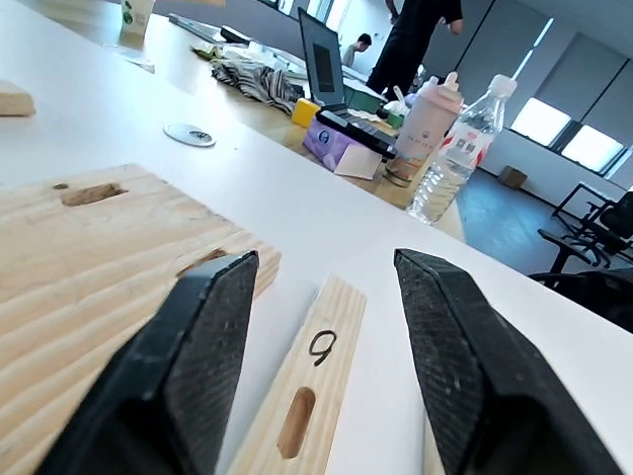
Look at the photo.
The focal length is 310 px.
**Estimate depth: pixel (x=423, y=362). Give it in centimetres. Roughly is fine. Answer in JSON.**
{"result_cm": 8}

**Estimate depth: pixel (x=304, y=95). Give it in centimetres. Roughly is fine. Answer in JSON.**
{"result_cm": 86}

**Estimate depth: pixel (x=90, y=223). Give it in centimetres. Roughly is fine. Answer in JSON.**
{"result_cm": 17}

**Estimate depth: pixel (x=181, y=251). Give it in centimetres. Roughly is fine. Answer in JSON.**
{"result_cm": 18}

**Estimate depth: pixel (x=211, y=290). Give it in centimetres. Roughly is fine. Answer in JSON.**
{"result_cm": 7}

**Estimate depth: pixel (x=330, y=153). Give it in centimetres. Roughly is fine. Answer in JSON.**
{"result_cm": 55}

